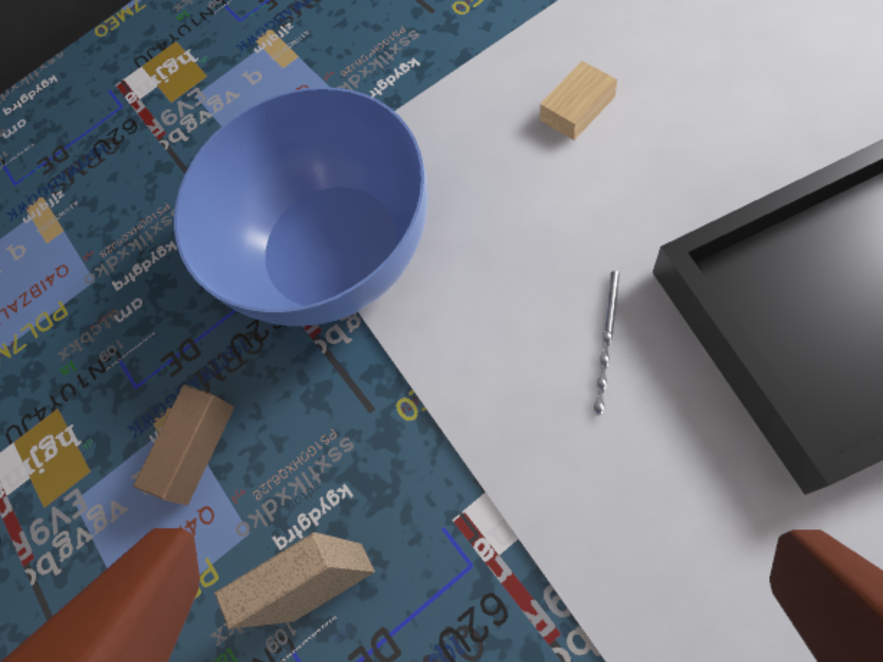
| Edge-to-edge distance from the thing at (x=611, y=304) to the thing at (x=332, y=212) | 9.1 cm |
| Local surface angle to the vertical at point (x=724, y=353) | 0 deg |
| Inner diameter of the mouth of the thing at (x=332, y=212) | 11.7 cm |
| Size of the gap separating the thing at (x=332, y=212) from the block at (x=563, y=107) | 7.7 cm |
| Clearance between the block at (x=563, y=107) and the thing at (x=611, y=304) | 8.0 cm |
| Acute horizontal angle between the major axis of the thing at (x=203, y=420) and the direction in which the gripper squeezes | 69 deg |
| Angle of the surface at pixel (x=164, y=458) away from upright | 90 deg |
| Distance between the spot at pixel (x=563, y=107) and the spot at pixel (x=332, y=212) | 13.2 cm |
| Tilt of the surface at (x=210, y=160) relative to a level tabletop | 86 deg |
